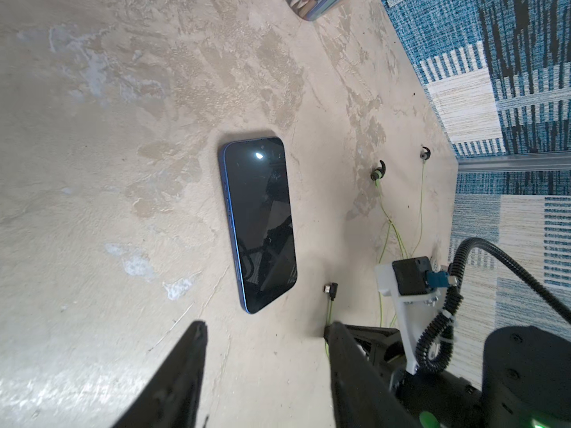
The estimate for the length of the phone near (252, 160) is fourteen centimetres.
